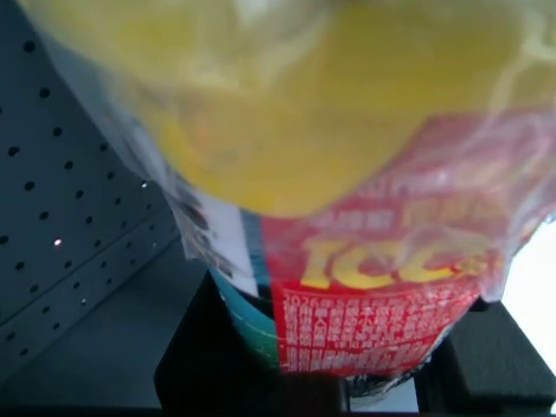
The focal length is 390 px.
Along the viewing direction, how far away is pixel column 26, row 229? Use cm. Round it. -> ~26 cm
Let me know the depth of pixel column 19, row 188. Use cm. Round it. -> ~24 cm
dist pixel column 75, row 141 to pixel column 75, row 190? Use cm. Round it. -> ~4 cm
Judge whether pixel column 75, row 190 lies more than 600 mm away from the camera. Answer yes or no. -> No
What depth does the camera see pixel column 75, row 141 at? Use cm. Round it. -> ~26 cm
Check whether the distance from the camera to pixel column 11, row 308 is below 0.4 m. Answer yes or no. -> Yes
